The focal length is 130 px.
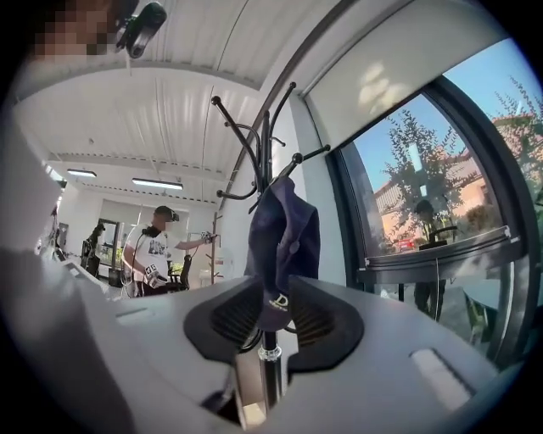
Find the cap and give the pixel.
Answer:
(284, 237)

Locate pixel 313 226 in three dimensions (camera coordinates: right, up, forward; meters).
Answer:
(0.050, -0.016, 0.157)

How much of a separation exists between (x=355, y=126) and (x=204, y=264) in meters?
3.883

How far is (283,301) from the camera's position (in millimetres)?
156

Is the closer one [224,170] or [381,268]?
[381,268]

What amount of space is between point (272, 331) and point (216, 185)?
345.6cm

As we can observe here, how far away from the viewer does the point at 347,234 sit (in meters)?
0.575

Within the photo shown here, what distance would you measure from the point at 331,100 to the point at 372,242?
933 millimetres

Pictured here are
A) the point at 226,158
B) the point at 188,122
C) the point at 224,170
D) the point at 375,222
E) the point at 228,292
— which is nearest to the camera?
the point at 228,292

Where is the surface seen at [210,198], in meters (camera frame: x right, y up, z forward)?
(-2.032, 0.488, 3.899)

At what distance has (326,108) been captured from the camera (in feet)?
2.322

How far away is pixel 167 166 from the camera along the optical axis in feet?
6.939

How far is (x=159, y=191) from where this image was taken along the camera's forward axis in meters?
3.152

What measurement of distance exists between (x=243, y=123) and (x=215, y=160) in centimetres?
103.3

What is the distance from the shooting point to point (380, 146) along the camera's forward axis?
1.620 feet

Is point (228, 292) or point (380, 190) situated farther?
point (380, 190)

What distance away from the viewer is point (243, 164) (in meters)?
1.972

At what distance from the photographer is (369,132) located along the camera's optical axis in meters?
0.538
